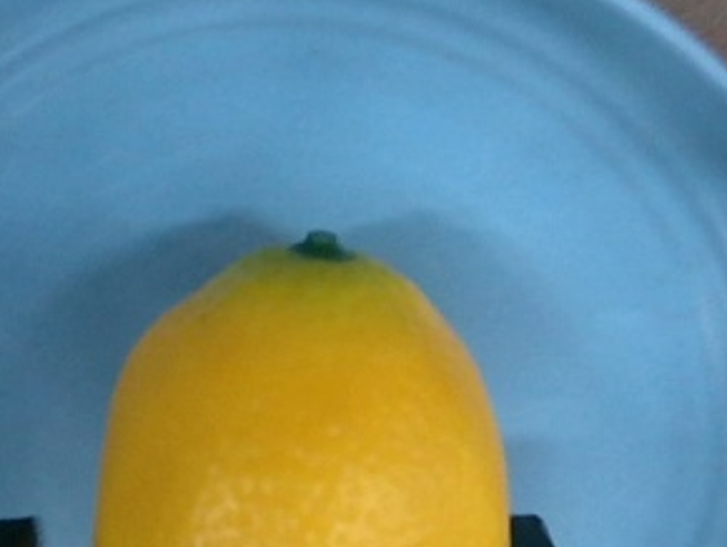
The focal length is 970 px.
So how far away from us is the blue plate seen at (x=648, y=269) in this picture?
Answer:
16.3 centimetres
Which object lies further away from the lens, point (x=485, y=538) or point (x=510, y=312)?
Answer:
point (x=510, y=312)
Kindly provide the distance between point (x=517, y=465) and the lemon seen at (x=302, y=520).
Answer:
6.7 centimetres
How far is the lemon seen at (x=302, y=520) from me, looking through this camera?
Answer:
12.4 centimetres
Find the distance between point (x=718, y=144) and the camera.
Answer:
15.8 centimetres
